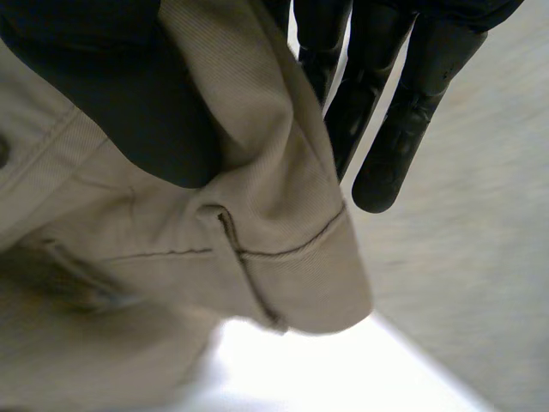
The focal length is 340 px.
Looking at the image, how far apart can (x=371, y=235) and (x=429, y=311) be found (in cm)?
16.8

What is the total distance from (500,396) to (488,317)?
3.98 inches

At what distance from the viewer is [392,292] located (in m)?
0.590

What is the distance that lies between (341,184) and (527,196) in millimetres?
328

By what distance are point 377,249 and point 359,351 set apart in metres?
0.235

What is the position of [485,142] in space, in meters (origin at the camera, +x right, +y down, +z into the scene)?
(0.343, -0.097, 0.537)

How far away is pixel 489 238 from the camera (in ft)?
1.647

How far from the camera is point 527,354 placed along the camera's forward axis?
1.439 feet

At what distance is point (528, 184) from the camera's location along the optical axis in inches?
18.94

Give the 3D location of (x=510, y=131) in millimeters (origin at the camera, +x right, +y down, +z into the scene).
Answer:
(368, -110, 515)

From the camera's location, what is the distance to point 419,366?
1.592 feet

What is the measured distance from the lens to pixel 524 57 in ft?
1.721

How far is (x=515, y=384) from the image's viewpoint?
44.1 centimetres

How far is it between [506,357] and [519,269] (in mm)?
121

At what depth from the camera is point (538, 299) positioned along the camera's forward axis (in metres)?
0.444

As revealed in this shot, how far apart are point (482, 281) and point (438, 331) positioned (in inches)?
4.04

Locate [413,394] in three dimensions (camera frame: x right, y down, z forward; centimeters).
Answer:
(17.1, 23.0, 40.2)

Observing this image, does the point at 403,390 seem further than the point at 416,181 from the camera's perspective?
No

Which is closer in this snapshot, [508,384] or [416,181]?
[508,384]

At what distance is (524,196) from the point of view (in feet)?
1.582
